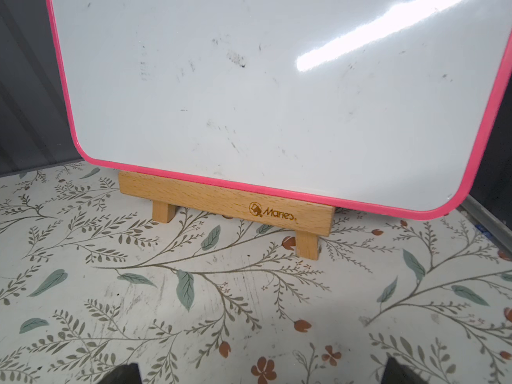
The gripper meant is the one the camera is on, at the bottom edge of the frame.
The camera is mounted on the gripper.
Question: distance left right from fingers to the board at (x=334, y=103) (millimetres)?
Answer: right by 47

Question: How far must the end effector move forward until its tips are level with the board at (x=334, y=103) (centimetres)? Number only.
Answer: 13.7

